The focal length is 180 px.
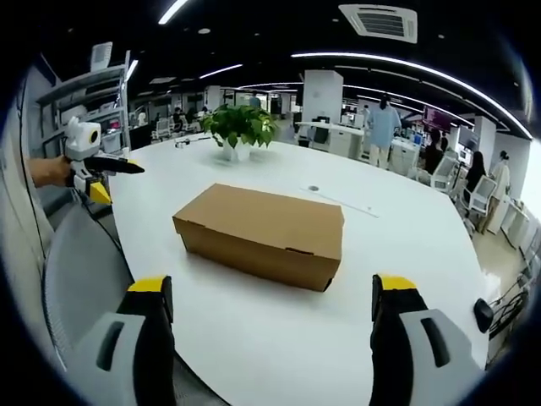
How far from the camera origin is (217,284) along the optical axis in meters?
0.279

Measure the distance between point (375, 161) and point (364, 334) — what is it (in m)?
2.837

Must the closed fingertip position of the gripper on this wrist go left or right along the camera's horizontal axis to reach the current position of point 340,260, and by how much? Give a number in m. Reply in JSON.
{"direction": "right", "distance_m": 0.084}

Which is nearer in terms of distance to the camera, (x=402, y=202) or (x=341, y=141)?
(x=402, y=202)

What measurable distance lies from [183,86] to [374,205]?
7369 millimetres

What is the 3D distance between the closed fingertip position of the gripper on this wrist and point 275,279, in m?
0.184

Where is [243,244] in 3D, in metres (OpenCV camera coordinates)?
(-0.042, 0.068, 0.267)

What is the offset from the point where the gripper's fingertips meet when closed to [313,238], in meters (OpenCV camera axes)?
(0.052, 0.004, 0.135)

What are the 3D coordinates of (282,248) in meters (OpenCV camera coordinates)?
(0.016, 0.068, 0.246)

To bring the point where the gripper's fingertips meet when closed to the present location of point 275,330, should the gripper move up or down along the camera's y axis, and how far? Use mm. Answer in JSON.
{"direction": "down", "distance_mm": 136}

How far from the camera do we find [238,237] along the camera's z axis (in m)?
0.264

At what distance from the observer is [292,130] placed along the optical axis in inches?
204.41

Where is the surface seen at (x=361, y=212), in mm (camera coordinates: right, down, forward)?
(276, 39, 498)

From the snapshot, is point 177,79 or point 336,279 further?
point 177,79

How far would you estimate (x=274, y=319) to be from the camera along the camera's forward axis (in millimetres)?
228

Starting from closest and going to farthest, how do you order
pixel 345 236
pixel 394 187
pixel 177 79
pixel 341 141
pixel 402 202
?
pixel 345 236
pixel 402 202
pixel 394 187
pixel 341 141
pixel 177 79

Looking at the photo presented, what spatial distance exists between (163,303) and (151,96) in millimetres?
7456

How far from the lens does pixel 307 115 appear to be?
17.597ft

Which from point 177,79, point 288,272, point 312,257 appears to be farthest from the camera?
point 177,79

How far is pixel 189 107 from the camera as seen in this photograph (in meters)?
5.681

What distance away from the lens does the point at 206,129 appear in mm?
787

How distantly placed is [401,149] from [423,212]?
2.455 metres

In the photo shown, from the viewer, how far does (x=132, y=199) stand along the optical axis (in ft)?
1.710

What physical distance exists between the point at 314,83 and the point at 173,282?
20.513ft

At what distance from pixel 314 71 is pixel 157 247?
629.8 centimetres

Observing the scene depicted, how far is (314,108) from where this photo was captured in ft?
17.047

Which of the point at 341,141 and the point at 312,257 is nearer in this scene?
the point at 312,257
